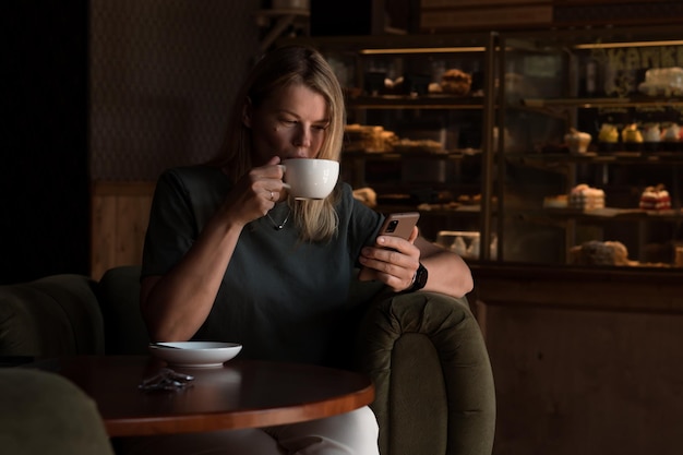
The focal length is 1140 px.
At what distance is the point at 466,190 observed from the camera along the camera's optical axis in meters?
5.24

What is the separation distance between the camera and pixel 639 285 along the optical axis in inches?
189

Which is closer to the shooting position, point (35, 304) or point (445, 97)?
point (35, 304)

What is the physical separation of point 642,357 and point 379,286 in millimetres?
2066

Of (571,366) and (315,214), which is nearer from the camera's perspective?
(315,214)

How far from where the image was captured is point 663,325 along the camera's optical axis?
4758 millimetres

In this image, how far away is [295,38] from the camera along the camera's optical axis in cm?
564

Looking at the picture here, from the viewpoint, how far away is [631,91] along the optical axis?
16.3 feet

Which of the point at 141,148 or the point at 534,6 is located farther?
the point at 141,148

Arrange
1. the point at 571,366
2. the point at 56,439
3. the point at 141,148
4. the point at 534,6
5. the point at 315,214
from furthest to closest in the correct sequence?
the point at 141,148 → the point at 534,6 → the point at 571,366 → the point at 315,214 → the point at 56,439

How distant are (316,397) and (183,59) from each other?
5978 mm

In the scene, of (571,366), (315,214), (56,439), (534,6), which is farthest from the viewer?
(534,6)

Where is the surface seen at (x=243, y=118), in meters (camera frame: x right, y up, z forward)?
(-0.23, 0.26, 2.74)

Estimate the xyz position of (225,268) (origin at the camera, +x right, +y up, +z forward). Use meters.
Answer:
(-0.25, -0.09, 2.48)

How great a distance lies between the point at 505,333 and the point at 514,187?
67 centimetres

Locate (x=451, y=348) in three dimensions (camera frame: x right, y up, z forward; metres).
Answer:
(0.26, -0.29, 2.70)

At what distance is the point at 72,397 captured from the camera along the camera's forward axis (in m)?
1.04

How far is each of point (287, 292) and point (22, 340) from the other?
2.05ft

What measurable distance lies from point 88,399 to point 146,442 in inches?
47.5

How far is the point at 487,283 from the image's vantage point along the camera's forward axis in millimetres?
5074

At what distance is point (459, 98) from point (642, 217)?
97 cm

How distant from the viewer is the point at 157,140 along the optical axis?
287 inches

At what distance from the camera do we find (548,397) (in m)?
4.94
